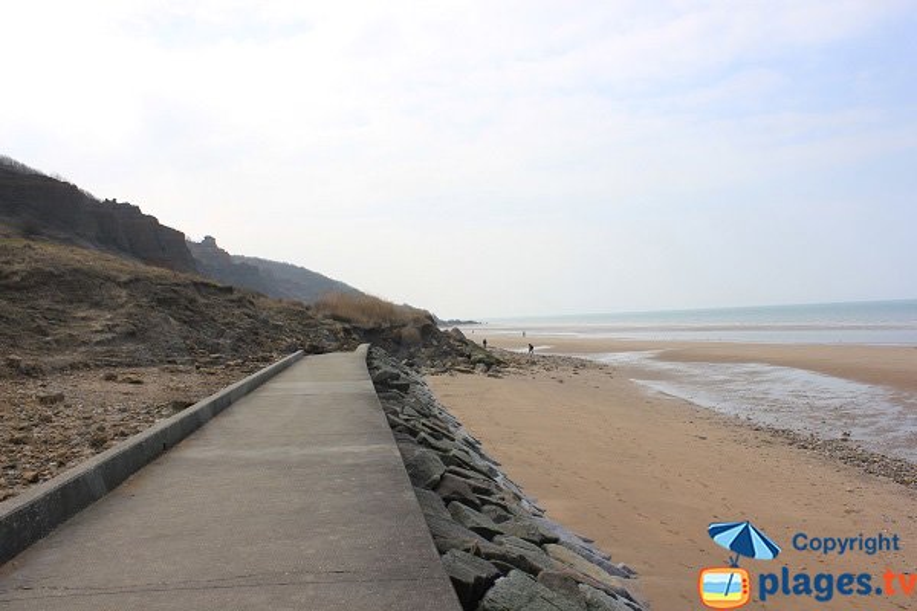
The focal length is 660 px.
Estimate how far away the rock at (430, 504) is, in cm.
416.0
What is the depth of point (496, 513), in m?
4.875
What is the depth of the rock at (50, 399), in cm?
744.1
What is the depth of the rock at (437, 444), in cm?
650.0
